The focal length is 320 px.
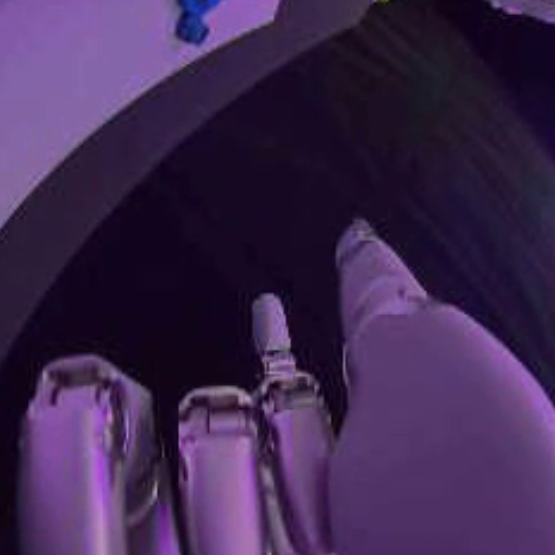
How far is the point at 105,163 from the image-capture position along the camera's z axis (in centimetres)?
27.5

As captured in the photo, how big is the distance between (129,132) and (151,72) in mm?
50

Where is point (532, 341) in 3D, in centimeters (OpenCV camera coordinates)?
(93.6, 15.6, 93.0)

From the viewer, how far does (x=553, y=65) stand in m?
1.815

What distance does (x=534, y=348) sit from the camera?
923mm

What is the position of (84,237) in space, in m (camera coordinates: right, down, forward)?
(-0.187, -0.038, 0.294)

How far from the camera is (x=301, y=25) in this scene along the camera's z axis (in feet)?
1.513

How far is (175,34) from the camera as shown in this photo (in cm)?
24.8

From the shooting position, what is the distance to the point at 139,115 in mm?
283

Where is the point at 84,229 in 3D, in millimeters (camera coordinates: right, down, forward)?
(-186, -43, 293)

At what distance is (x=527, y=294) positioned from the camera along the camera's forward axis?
103.0 cm

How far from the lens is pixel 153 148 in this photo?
339 mm

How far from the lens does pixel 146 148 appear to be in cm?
32.5
